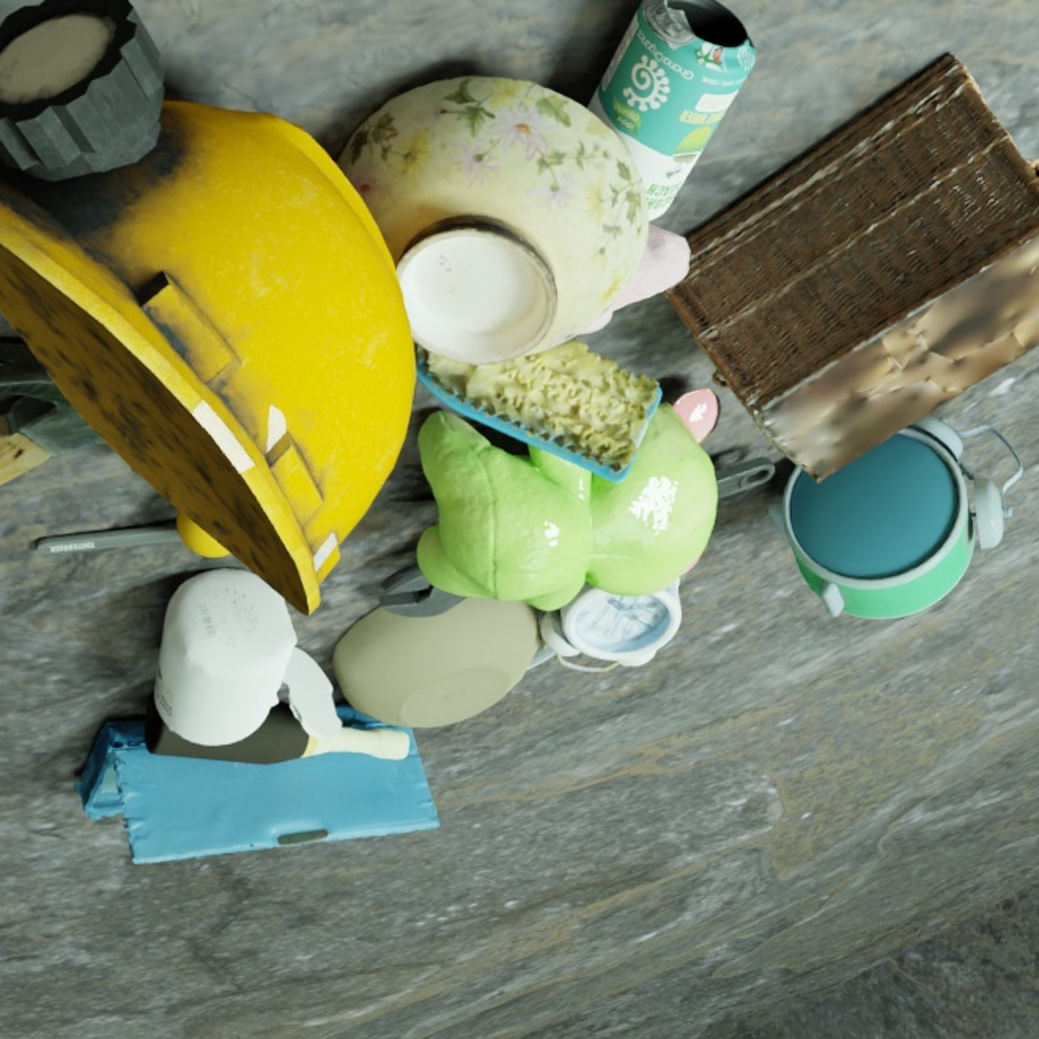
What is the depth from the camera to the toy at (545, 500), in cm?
84.4
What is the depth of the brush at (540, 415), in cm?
74.6
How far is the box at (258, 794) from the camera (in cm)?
102.8
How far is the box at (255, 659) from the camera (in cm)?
90.9
